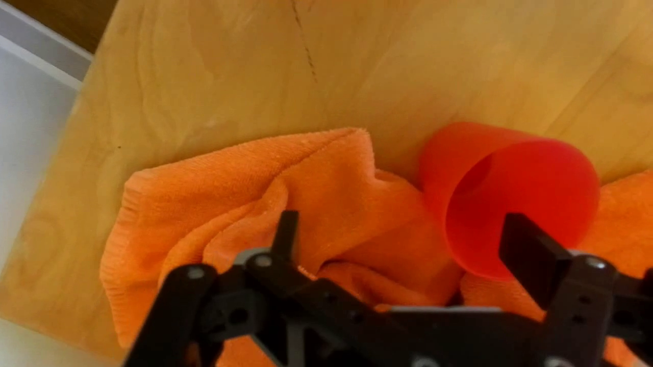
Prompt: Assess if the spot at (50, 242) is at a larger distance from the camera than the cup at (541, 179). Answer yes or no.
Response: yes

